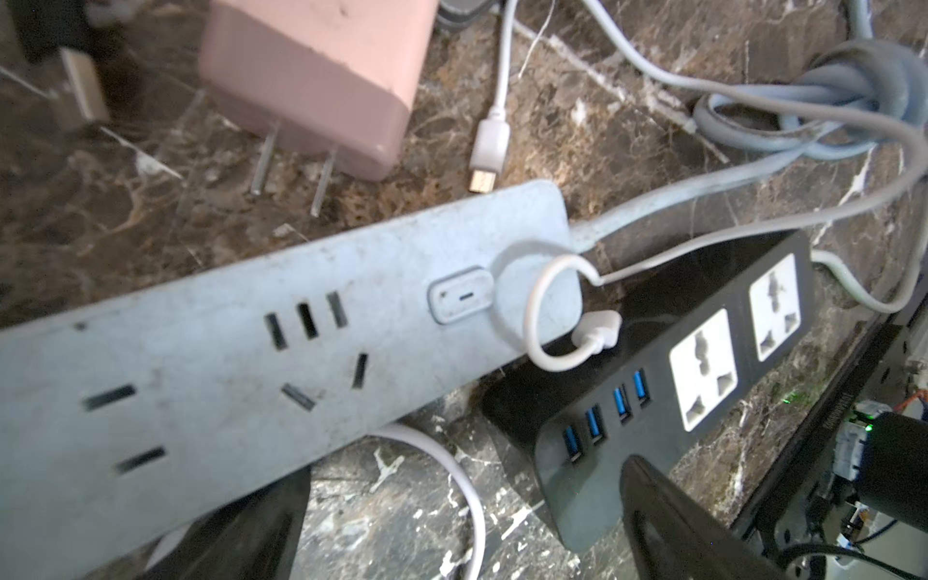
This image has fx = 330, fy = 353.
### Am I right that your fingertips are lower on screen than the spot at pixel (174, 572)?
No.

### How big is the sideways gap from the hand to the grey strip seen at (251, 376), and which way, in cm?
4.3 cm to the left.

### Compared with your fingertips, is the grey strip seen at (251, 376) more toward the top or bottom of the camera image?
Top.

